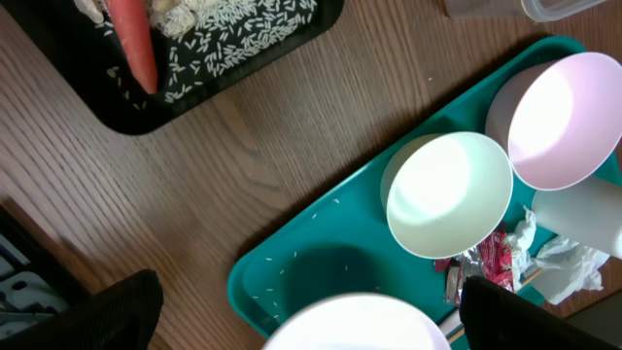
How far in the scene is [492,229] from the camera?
288 mm

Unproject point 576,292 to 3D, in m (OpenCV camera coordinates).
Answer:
(0.356, 0.157, 0.420)

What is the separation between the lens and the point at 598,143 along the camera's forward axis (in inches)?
11.40

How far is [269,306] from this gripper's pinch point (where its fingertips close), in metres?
0.261

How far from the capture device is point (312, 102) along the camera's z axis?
27.1cm

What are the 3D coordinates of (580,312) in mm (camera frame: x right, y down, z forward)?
(376, 192, 438)

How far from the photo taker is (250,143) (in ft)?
0.896

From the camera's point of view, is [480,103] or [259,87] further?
[480,103]

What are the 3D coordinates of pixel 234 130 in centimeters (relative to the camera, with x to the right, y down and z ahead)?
(-6.6, -3.8, 26.7)

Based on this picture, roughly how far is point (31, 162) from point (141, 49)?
133mm

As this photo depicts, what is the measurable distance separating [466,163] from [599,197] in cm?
13.1

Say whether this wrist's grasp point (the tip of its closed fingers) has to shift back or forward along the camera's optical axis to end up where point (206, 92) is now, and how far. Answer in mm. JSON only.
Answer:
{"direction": "forward", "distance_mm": 153}

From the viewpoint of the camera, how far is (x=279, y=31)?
0.799 feet

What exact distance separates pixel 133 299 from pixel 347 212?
0.796 feet

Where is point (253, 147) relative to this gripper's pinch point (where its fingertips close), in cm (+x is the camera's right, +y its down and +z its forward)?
(-5.0, -5.8, 17.9)

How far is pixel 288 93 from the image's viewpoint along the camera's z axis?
10.42 inches

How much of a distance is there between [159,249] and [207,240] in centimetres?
4.3

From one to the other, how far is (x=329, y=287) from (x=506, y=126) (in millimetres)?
228

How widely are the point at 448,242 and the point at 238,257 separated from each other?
8.00 inches

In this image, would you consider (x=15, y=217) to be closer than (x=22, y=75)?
No

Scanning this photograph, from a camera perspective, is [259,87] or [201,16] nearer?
[201,16]

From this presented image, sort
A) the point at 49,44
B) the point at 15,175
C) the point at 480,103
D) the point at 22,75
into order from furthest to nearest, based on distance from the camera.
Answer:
1. the point at 480,103
2. the point at 15,175
3. the point at 22,75
4. the point at 49,44

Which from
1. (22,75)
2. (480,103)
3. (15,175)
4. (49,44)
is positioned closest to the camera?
(49,44)

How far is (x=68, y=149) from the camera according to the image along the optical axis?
24.7 centimetres

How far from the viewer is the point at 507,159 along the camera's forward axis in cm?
26.4

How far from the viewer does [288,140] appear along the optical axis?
0.913 ft

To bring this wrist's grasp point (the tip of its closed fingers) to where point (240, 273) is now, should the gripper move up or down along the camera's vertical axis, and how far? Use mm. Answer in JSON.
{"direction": "down", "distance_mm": 61}
